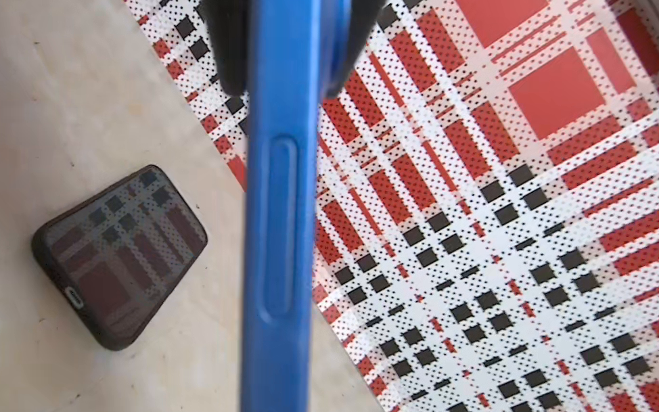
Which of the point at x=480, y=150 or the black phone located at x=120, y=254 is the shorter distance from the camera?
Should be the black phone located at x=120, y=254.
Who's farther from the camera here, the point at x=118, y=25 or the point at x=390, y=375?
I think the point at x=390, y=375.
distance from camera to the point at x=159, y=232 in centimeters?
The camera is 29.7 cm from the point at x=159, y=232.
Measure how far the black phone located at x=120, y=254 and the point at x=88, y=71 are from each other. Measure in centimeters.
That's roughly 17.3 cm.
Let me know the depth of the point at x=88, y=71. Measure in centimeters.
Close to 34.0 cm.
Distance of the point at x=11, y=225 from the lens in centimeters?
It's roughly 20.0 cm from the lens.
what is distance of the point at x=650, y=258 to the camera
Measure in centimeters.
Somewhere near 56.6 cm.
